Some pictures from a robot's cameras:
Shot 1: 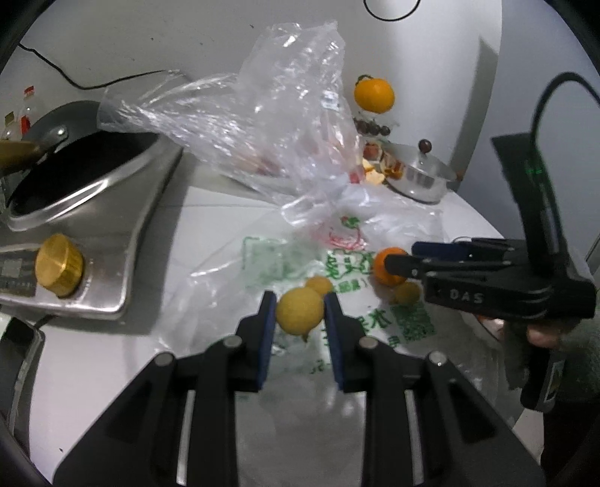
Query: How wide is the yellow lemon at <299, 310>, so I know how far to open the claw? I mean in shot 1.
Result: 2.6 centimeters
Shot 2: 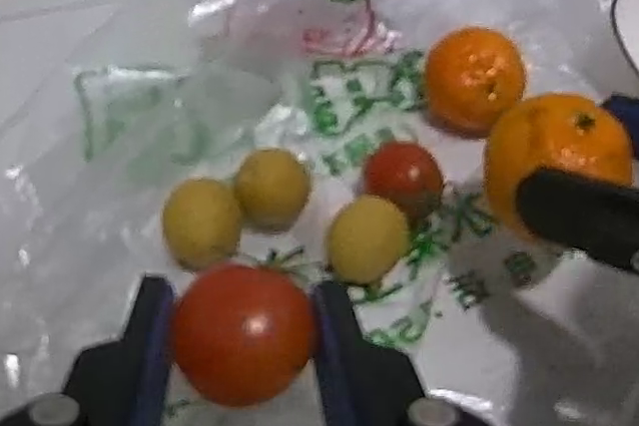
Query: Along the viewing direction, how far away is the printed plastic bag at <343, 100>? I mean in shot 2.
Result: 24.6 centimeters
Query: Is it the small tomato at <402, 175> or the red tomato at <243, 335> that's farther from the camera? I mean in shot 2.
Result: the small tomato
